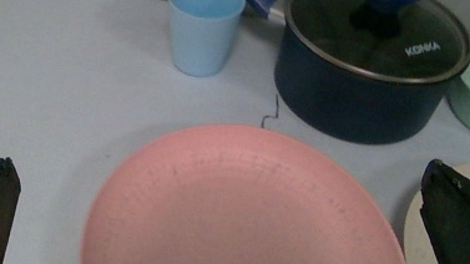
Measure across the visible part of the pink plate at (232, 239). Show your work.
Real span ≈ 22.3 cm
Edges: (84, 237), (394, 237)
Span in the image = 394 - 84 = 310 px
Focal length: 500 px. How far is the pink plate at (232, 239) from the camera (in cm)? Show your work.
Distance = focal length * real span / span in the image = 500 * 22.3 / 310 = 36.0 cm
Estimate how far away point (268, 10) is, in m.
0.50
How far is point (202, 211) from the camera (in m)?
0.40
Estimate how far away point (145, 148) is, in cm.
40.8
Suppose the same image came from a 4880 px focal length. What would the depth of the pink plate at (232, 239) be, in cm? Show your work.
Distance = focal length * real span / span in the image = 4880 * 22.3 / 310 = 351.0 cm
